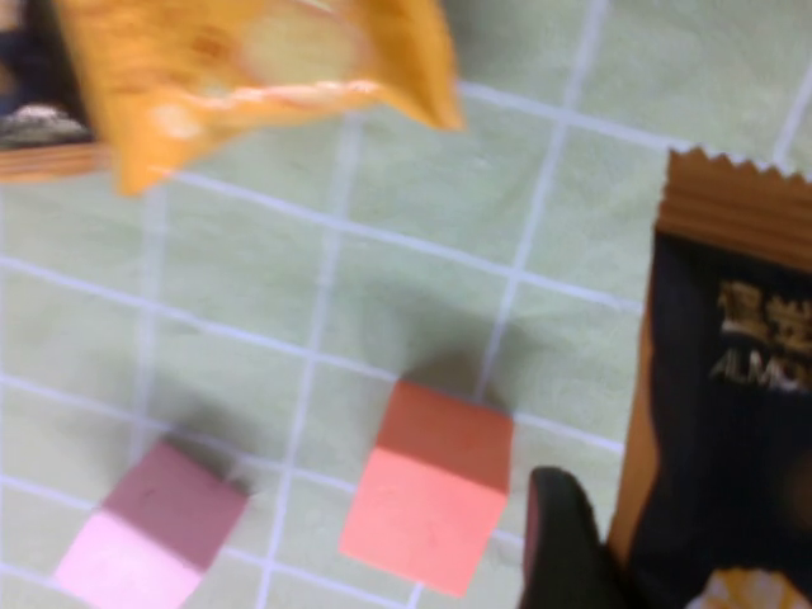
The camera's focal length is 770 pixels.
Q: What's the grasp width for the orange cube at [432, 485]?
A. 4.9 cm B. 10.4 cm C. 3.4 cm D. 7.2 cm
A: C.
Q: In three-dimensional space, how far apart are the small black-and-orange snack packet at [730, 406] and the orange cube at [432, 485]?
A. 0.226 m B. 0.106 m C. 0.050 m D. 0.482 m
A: B.
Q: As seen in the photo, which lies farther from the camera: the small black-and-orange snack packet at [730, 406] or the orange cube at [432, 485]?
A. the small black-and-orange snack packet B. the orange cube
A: B.
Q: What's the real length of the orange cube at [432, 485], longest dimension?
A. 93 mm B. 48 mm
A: B.
